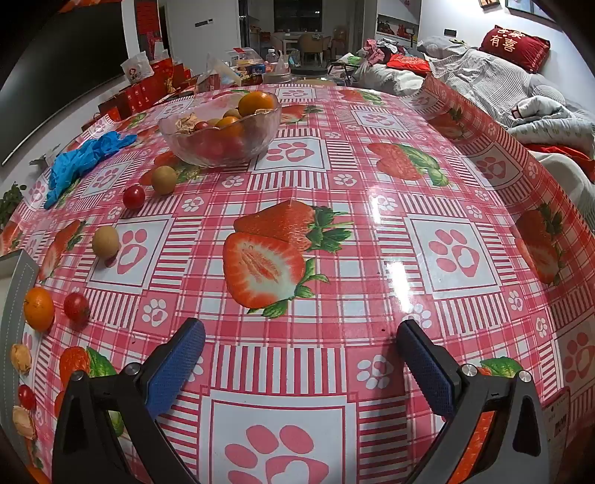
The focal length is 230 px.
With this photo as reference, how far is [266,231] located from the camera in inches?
5.98

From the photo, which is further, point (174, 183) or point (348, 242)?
point (174, 183)

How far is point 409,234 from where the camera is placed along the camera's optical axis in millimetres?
152

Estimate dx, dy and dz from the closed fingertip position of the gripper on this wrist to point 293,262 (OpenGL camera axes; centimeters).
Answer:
(-0.3, 3.0, -0.7)

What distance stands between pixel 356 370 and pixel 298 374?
0.093 ft

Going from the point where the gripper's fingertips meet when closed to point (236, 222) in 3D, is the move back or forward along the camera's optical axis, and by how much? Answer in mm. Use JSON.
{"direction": "forward", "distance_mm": 28}

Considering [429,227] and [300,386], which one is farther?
[429,227]

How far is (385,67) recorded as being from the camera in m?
1.456

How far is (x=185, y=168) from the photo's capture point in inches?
8.07

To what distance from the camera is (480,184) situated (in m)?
0.197

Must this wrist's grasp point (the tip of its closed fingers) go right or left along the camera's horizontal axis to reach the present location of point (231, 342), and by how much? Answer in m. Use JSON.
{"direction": "left", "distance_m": 0.035}

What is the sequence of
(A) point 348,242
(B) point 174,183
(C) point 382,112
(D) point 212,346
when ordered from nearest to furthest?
(D) point 212,346, (A) point 348,242, (B) point 174,183, (C) point 382,112

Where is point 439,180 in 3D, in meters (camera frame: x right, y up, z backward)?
(0.143, 0.076, -0.195)

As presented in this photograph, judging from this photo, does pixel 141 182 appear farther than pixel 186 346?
Yes

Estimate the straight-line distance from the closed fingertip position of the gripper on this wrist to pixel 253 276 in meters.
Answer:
0.034

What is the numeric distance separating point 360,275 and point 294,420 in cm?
8.8

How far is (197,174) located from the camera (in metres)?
0.198

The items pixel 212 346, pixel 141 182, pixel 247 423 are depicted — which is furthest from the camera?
pixel 141 182

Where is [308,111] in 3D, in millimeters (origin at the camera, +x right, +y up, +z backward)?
(12, 209, -291)

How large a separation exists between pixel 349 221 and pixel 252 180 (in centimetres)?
9.1

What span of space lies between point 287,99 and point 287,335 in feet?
1.247

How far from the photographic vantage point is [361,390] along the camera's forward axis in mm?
94

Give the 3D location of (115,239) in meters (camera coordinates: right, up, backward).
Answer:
(-0.143, 0.011, -0.136)

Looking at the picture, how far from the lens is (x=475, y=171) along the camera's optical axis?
8.26 inches

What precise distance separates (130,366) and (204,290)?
2.68 inches

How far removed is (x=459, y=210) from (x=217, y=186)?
0.218 metres

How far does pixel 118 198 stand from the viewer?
0.185 metres
